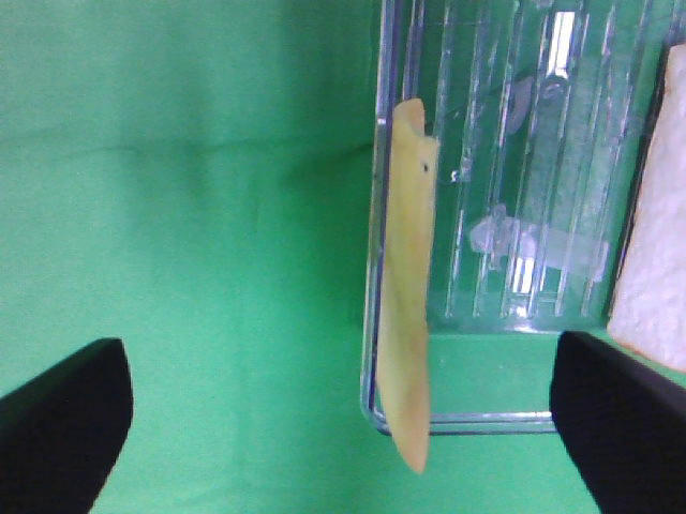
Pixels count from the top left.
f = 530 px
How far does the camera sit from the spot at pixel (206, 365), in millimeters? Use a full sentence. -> The estimated depth of the spot at pixel (206, 365) from the camera is 207 millimeters.
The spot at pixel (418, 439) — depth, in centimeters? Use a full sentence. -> From the lens, the spot at pixel (418, 439) is about 12.6 centimeters away.
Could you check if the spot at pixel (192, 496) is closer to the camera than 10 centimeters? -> No
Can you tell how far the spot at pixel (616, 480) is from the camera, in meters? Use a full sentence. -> The camera sees the spot at pixel (616, 480) at a depth of 0.098 meters.
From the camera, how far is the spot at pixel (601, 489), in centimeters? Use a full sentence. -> The camera sees the spot at pixel (601, 489) at a depth of 10.3 centimeters.
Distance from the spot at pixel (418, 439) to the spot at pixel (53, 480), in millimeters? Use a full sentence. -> The Euclidean distance from the spot at pixel (53, 480) to the spot at pixel (418, 439) measures 76 millimeters.
